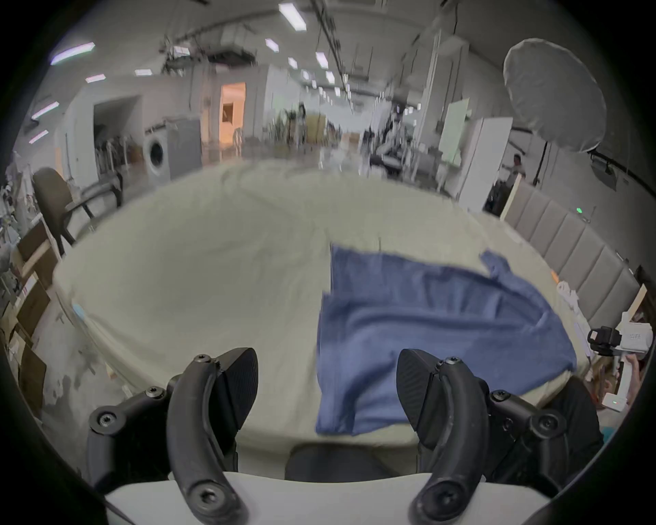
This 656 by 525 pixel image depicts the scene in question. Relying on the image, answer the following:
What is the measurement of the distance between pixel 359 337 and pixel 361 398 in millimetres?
79

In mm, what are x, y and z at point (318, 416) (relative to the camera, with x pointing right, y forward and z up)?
(-10, 155, -153)

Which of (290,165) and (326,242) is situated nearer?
(326,242)

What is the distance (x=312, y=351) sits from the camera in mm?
215

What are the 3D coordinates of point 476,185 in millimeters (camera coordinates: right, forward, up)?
(2453, 2436, 1296)

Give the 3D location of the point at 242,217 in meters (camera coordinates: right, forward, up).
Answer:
(-0.207, 0.430, 0.110)

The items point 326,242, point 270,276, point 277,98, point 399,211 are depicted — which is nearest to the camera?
point 270,276

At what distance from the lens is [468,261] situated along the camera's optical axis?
44.5cm

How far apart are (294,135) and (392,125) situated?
3.103m

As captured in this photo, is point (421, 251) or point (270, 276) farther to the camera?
point (421, 251)

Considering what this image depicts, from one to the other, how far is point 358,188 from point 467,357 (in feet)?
2.295

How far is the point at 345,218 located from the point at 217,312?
1.245 feet

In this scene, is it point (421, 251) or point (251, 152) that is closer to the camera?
point (421, 251)

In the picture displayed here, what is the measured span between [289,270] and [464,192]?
386.1 centimetres

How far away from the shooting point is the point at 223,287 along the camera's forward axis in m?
0.265

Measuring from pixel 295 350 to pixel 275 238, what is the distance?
235 millimetres

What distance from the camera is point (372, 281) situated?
0.319m

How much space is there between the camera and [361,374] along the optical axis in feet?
0.636

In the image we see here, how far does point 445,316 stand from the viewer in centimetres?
27.3

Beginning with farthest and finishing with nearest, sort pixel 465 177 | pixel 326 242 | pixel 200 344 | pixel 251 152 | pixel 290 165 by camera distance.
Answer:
pixel 251 152 → pixel 465 177 → pixel 290 165 → pixel 326 242 → pixel 200 344

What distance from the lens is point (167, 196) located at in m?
0.505

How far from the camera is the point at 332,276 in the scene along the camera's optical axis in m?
0.316

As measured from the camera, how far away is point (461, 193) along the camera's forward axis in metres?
2.954
